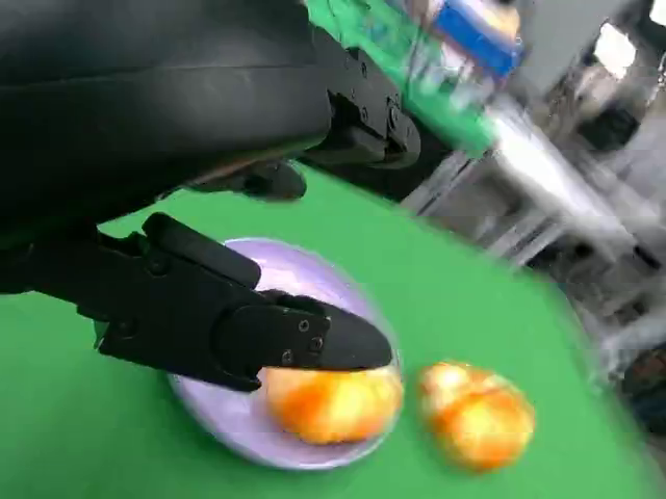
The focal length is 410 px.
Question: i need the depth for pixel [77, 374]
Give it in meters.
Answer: 0.238

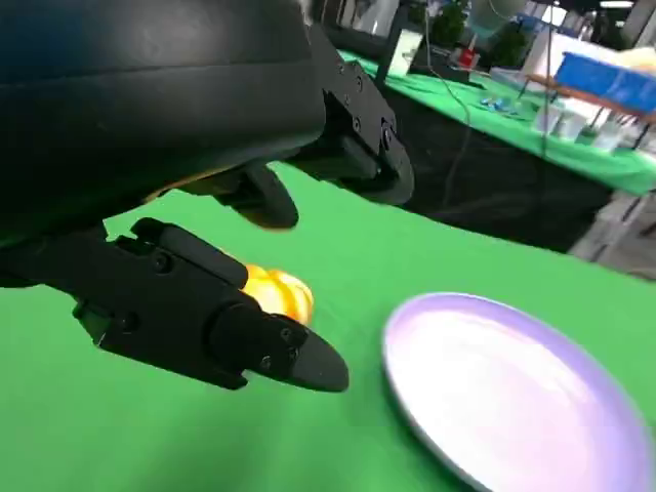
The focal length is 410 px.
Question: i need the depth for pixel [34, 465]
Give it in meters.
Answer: 0.194

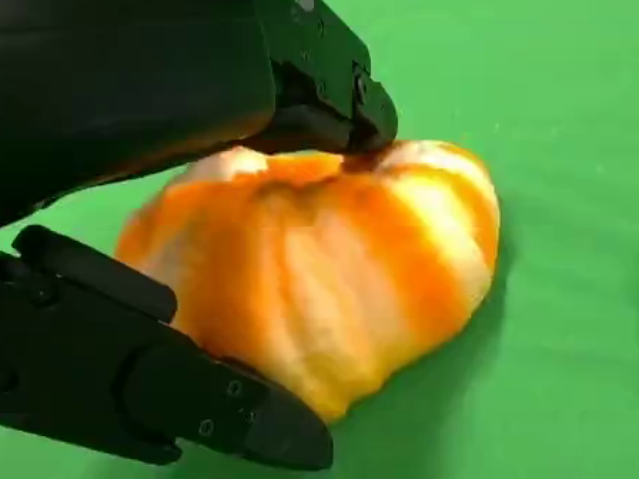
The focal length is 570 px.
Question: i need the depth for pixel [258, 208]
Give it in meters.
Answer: 0.135

